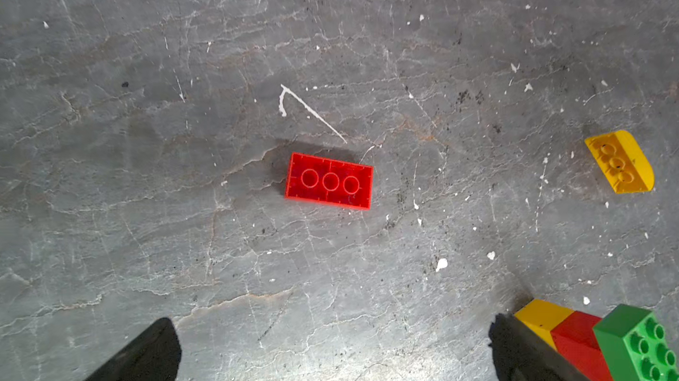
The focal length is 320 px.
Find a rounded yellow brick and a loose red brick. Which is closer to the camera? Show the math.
Rounded yellow brick: pixel (620, 161), depth ~ 32.8 cm
Loose red brick: pixel (329, 182), depth ~ 24.3 cm
Comparison: 24.3 < 32.8
Closer: loose red brick
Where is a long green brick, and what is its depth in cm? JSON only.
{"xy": [644, 368], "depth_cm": 19.7}
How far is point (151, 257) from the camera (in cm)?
21.9
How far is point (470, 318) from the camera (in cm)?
27.3
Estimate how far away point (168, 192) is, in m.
0.228
